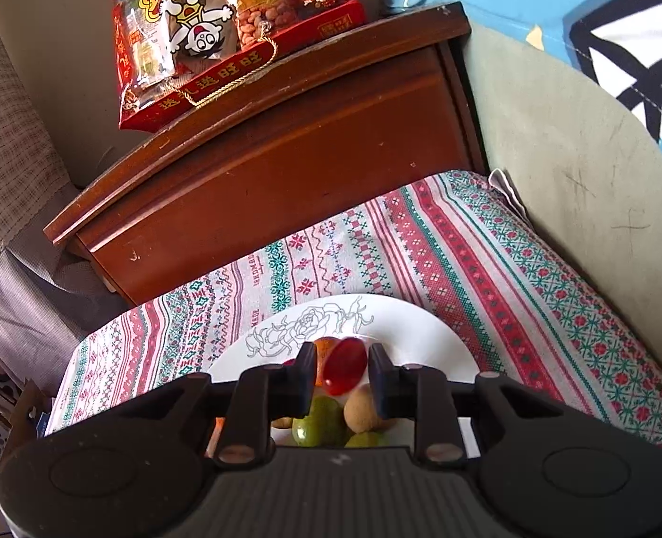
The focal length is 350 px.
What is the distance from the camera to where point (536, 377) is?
153mm

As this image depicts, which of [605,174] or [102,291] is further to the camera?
[102,291]

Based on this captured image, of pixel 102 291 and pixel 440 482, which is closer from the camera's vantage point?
pixel 440 482

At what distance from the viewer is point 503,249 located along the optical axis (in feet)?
0.739

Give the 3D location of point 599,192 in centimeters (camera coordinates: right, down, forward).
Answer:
(14.4, -4.1, 14.5)

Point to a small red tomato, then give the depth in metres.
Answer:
(345, 366), 0.140 metres

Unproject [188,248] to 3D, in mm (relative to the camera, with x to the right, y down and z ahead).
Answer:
(-153, -22, 355)

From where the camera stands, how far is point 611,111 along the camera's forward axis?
0.348 feet

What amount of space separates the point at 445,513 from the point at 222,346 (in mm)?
270

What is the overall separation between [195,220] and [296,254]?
0.110 m

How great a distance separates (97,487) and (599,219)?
230 mm

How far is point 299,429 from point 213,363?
0.427 ft

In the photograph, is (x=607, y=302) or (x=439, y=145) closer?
(x=607, y=302)

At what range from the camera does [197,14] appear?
35.3cm

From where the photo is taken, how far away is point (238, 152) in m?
0.295

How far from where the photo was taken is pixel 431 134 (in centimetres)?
29.4

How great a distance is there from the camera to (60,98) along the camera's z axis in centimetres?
55.6

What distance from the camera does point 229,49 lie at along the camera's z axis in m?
0.398
